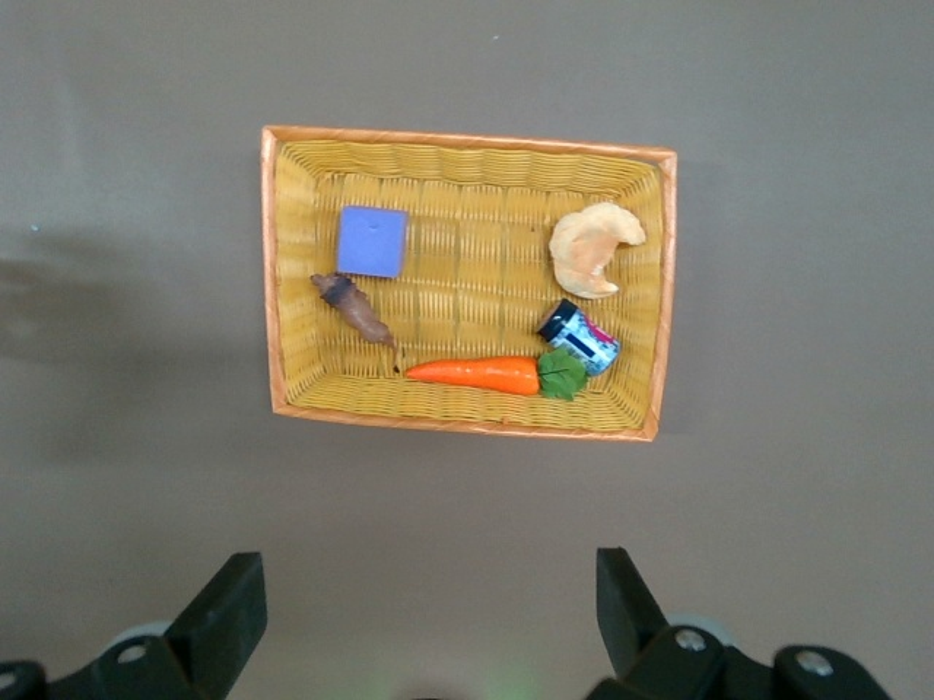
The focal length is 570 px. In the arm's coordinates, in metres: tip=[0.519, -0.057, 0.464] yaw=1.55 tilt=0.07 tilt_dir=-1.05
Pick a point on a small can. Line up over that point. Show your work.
Small can: pixel (565, 327)
Going straight down, the gripper lands at: (480, 343)
Gap right in the image ≈ 0.087 m
Gap up in the image ≈ 0.022 m
Image right, in the arm's axes = (cos(yaw), sin(yaw)) = (cos(1.55), sin(1.55)) = (0.021, 1.000)
Image up, in the arm's axes = (-sin(yaw), cos(yaw)) = (-1.000, 0.021)
Move = gap right · image right + gap up · image up = 0.087 · (0.021, 1.000) + 0.022 · (-1.000, 0.021) = (-0.020, 0.087) m
Target = tip + move = (0.519, -0.057) + (-0.020, 0.087) = (0.499, 0.030) m
Distance to move = √((-0.020)² + 0.087²) = 0.089 m
Already lined up (within 0.02 m)? 0.089 ≥ 0.02, so no
